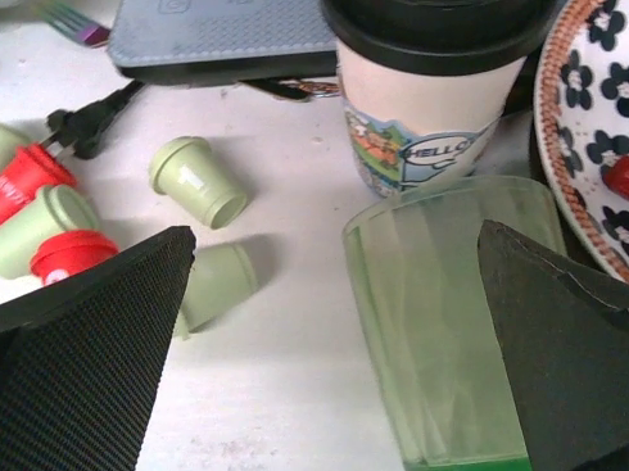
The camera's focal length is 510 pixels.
left or right for the green capsule at [197, 179]
left

Would the gripper still be short of the capsules at [217, 285] after advancing 3.5 centimeters in the direction it points?
no

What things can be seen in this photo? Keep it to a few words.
Lidded cup, patterned plate, pale green container, green and red capsules, black plug

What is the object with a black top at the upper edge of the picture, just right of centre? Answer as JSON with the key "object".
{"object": "paper cup with a lid"}

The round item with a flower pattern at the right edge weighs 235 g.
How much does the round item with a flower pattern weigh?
It weighs 235 g.

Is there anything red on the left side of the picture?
Yes, there are red objects on the left side.

Could you tell me how far to the left or right the capsules at [217, 285] is from the fingers? Roughly is fine.
4 centimeters left

